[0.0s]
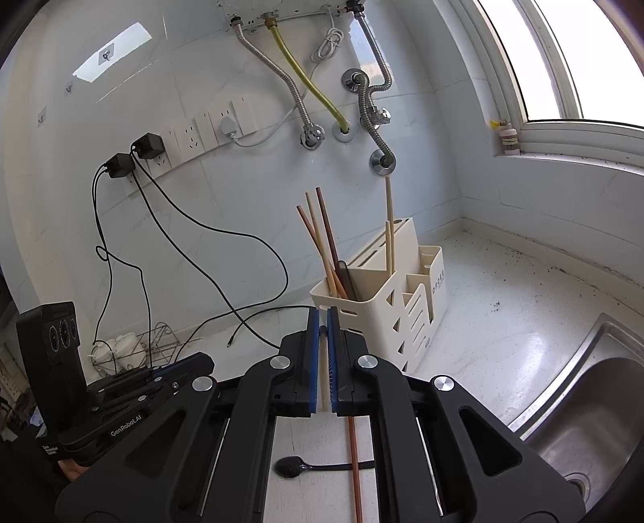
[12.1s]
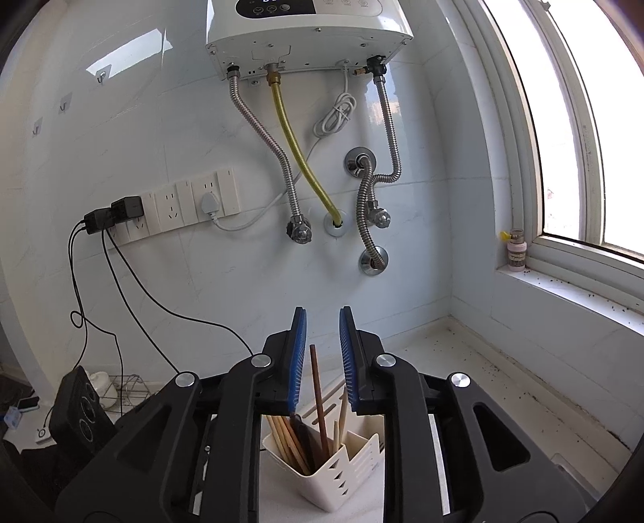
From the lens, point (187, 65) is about 34.0 cm away.
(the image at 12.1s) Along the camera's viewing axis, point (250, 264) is 47.0 cm out.
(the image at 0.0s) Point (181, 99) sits 39.2 cm from the camera.
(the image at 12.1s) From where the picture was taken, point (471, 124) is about 37.4 cm away.
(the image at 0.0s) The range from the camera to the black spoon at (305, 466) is 21.0 cm.
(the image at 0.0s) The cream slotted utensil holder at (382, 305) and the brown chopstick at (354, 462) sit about 18.5 cm from each other.
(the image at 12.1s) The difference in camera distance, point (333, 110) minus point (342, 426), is 21.4 cm.
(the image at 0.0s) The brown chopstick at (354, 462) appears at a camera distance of 20.0 cm.
